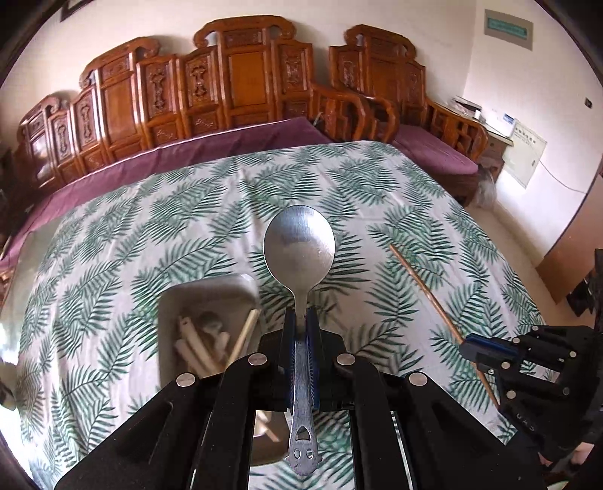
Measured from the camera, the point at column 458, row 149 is 104 centimetres away.
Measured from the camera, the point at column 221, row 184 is 48 centimetres away.
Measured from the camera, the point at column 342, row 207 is 43 centimetres away.
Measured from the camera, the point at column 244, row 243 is 37 centimetres away.
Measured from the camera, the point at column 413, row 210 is 45 centimetres away.
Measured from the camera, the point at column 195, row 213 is 41 centimetres away.
